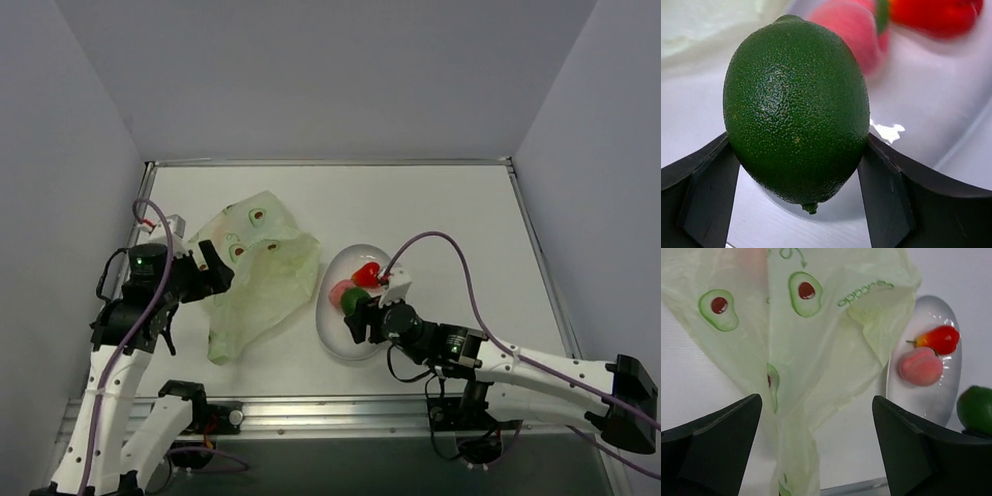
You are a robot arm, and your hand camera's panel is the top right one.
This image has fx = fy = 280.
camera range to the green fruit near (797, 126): 9.8 cm.
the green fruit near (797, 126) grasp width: 6.6 cm.
